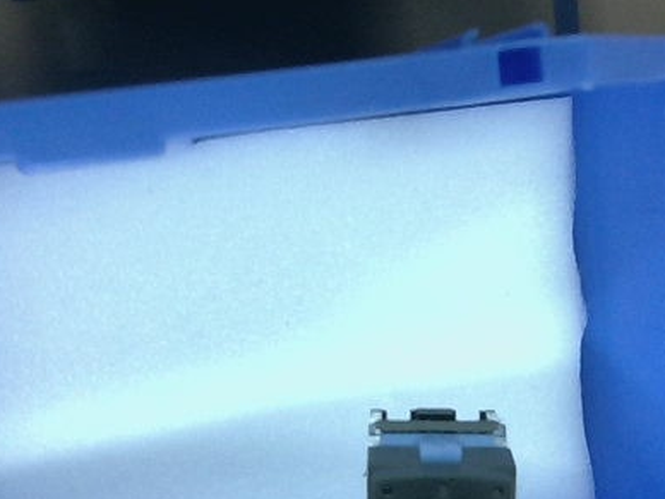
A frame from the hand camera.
### which is deeper point (x=379, y=489) or point (x=588, y=107)
point (x=588, y=107)

### Work out how far point (x=76, y=417) is from point (x=611, y=232). Round it.
21 centimetres

### Looking at this photo, what's the depth of point (x=314, y=38)? Round it.
30 centimetres

### What's the range from the camera to point (x=76, y=417)? Round it.
30 centimetres

### Looking at this photo, what's the depth of point (x=611, y=232)? Round it.
29 centimetres

### Estimate depth: point (x=197, y=299). Round it.
30 centimetres

